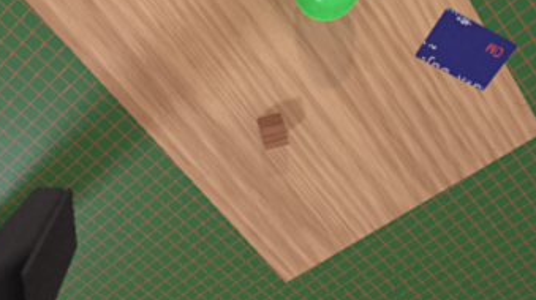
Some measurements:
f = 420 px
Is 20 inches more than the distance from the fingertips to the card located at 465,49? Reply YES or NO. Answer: YES
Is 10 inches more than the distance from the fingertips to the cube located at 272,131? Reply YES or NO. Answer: NO
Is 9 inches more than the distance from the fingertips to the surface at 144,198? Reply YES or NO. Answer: NO
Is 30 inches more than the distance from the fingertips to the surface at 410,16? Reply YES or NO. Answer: YES
